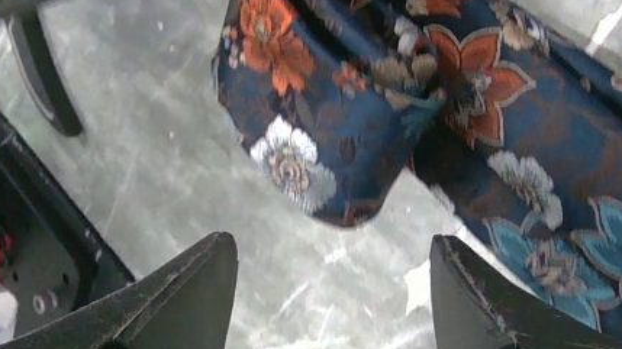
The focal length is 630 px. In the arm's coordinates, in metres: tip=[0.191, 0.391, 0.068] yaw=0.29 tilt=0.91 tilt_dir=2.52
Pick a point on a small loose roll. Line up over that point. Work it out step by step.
Small loose roll: at (318, 99)
Where the gripper would land: (436, 207)
Offset right in the image: about -0.009 m
Offset up in the image: about 0.034 m
Image right, in the arm's axes = (cos(yaw), sin(yaw)) = (cos(0.29), sin(0.29)) = (0.958, 0.286)
Image up, in the arm's axes = (-sin(yaw), cos(yaw)) = (-0.286, 0.958)
Move = offset right * image right + offset up * image up = -0.009 * (0.958, 0.286) + 0.034 * (-0.286, 0.958) = (-0.018, 0.030) m
New position = tip + move = (0.191, 0.391) + (-0.018, 0.030) = (0.173, 0.421) m
Length of the move = sqrt((-0.018)^2 + 0.030^2) = 0.035 m
Lined up before the move (within 0.02 m)? 0.035 >= 0.02, so no
